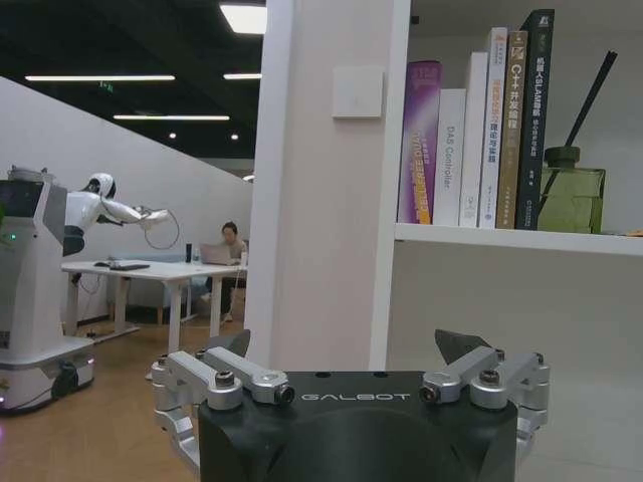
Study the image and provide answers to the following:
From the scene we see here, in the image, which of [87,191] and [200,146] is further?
[200,146]

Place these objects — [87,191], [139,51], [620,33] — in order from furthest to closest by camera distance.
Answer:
[139,51], [87,191], [620,33]

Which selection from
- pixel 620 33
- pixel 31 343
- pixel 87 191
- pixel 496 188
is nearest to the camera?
pixel 496 188

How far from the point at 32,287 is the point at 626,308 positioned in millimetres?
2472

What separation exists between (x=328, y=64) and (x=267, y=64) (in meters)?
0.108

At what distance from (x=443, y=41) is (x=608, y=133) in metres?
0.293

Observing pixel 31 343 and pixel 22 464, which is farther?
pixel 31 343

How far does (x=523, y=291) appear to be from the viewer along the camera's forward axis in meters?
0.622

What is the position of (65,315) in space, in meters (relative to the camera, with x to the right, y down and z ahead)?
(-2.011, 0.556, 3.126)

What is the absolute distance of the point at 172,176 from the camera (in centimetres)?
496.1

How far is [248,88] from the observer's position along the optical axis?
6075 mm

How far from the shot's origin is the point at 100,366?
9.261 ft

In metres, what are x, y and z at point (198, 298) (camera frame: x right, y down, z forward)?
(-1.385, 0.604, 4.519)

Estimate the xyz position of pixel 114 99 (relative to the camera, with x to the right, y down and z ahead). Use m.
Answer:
(-3.266, -2.318, 6.268)

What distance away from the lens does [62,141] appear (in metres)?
3.515

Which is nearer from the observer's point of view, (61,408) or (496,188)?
(496,188)

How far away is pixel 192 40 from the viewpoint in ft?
16.480

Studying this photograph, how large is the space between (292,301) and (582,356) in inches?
18.55

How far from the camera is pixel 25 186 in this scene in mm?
2083

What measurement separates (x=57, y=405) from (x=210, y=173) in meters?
3.984

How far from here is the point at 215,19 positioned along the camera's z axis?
4864 millimetres

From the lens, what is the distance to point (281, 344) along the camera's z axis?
71.1 cm

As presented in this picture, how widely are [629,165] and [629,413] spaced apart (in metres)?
0.377
